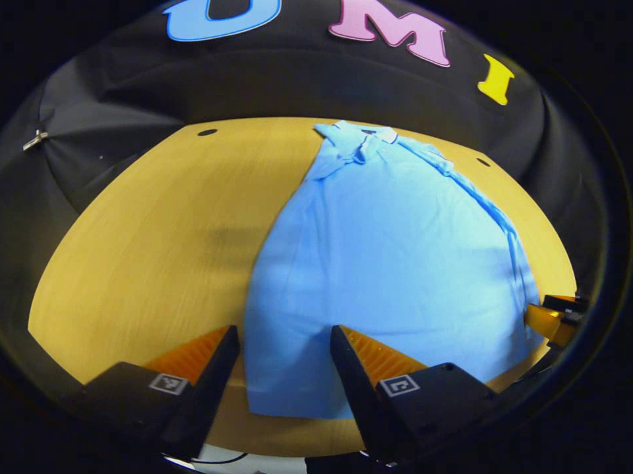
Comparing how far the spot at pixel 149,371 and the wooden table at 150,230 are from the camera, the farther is the wooden table at 150,230.
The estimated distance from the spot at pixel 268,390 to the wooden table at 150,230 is 22 centimetres.
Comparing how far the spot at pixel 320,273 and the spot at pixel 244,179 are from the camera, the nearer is the spot at pixel 320,273.
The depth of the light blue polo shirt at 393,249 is 21 centimetres.
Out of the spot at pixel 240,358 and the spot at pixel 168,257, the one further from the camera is the spot at pixel 168,257.
